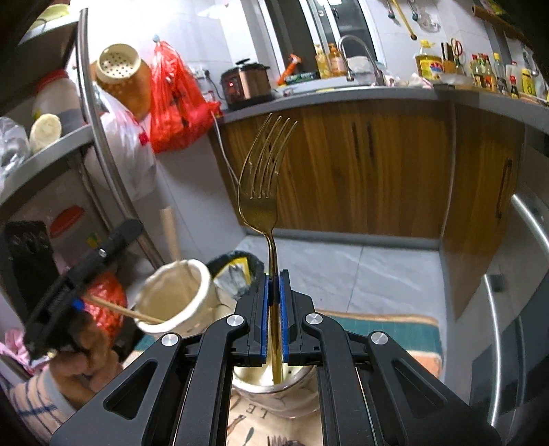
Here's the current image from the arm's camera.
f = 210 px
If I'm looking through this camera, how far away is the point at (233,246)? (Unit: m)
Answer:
1.340 m
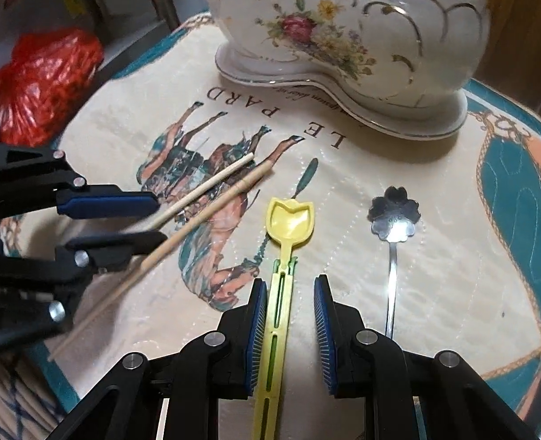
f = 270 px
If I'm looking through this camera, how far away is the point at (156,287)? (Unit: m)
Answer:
0.130 m
